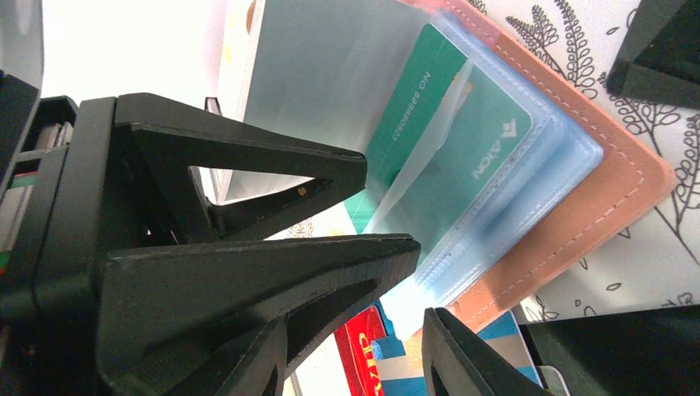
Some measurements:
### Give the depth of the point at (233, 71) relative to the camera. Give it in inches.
15.1 in

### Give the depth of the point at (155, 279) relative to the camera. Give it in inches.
2.5 in

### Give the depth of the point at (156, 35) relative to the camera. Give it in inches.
17.0 in

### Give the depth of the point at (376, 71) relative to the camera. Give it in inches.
5.1 in

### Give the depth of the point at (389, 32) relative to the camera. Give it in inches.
4.7 in

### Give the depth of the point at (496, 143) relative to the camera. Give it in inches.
3.6 in

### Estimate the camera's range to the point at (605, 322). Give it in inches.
3.2 in

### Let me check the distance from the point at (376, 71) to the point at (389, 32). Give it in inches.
0.6 in

